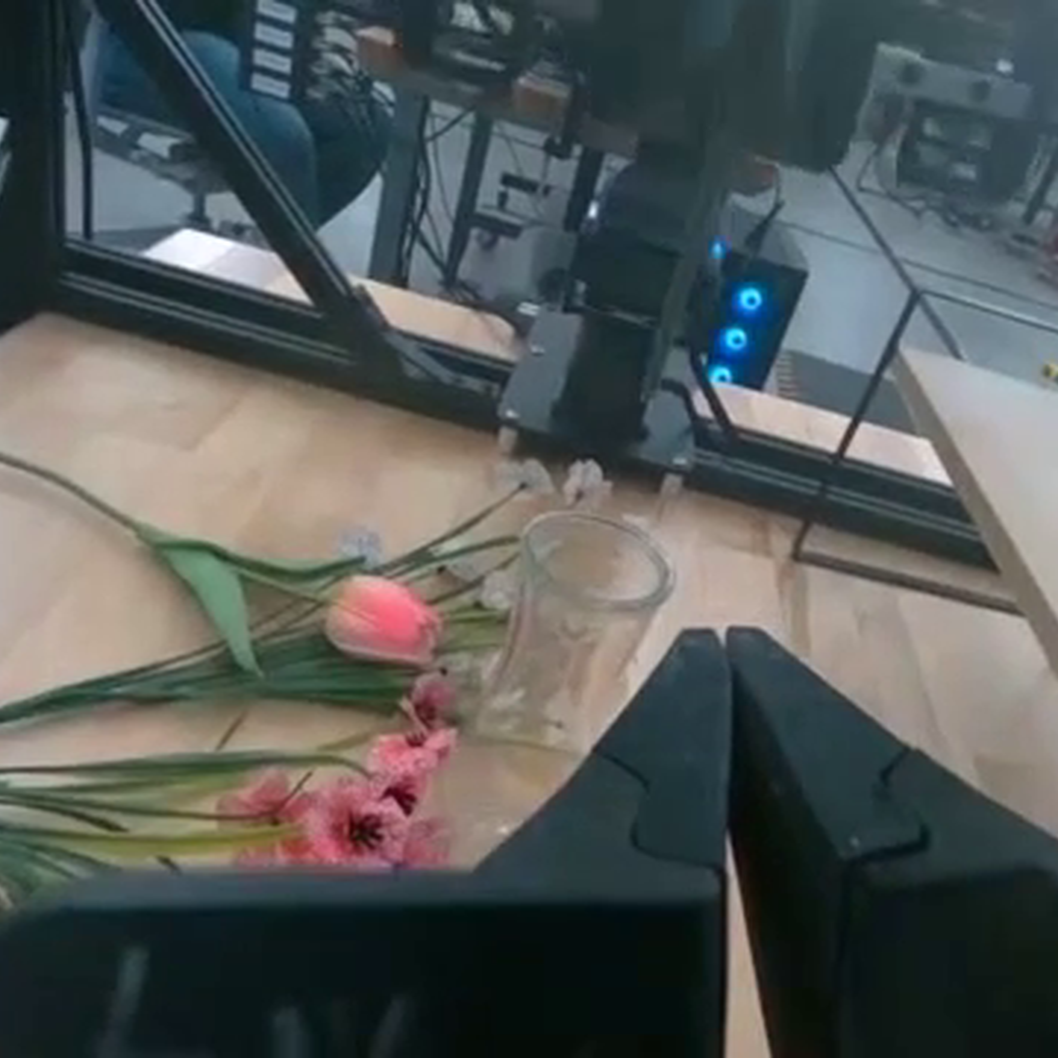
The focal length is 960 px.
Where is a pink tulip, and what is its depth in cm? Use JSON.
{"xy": [380, 621], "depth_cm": 38.6}
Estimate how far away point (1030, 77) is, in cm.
27.3
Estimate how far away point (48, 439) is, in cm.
47.3
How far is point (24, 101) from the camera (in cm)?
51.1
